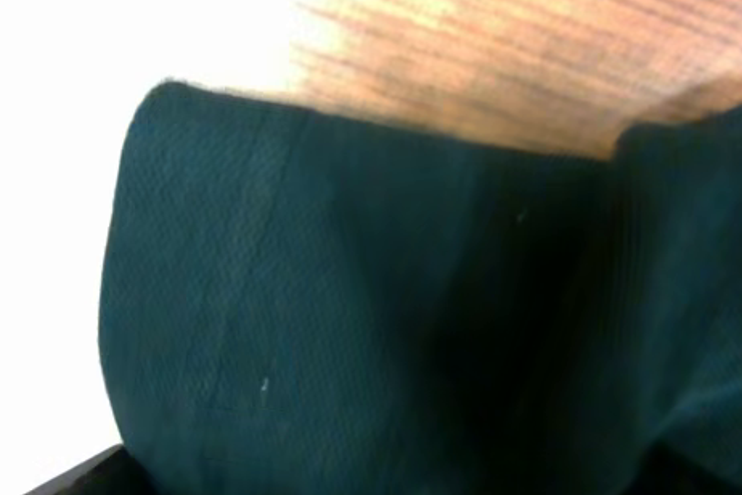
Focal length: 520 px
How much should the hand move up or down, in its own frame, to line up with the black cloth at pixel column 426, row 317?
Up by 27 mm
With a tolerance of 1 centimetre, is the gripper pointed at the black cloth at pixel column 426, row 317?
No
